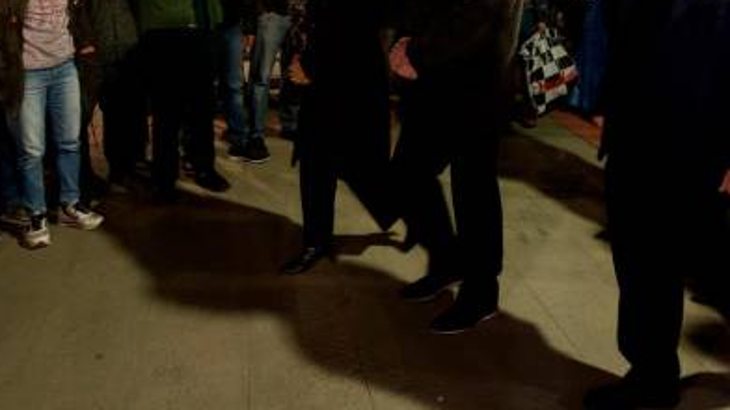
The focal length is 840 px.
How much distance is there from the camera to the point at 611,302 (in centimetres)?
410

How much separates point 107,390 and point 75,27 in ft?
7.58

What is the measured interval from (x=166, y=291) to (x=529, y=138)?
4037 millimetres

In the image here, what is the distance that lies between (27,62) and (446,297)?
2.59m

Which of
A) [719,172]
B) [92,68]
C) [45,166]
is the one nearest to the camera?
[719,172]

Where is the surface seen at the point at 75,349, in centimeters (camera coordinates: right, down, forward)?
(-126, 62, 365)

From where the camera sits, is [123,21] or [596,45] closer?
[123,21]

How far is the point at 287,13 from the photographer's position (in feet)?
21.7

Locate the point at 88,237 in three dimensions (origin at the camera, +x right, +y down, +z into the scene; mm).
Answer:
(-1656, 192, 4997)

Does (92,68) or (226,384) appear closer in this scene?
(226,384)

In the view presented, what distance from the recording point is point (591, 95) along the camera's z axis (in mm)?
8093

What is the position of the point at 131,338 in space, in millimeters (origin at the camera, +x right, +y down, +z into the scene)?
(-1040, 588, 3750)

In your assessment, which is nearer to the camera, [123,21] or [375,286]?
[375,286]

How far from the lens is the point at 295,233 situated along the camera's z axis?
5066 millimetres

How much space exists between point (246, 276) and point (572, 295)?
166cm

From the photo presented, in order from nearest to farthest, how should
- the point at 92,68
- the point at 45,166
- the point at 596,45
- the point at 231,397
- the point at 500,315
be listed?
the point at 231,397 < the point at 500,315 < the point at 92,68 < the point at 45,166 < the point at 596,45

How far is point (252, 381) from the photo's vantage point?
338 cm

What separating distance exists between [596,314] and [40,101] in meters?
3.19

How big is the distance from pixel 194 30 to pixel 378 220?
6.45 feet

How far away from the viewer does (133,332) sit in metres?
3.80

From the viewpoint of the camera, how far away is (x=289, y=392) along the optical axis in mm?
3298

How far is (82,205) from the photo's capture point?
17.2 feet

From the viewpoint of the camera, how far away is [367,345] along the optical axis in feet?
12.1
